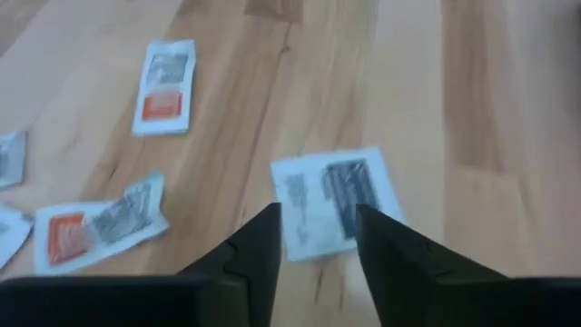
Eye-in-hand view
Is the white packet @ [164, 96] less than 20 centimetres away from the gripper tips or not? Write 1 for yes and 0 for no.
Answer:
1
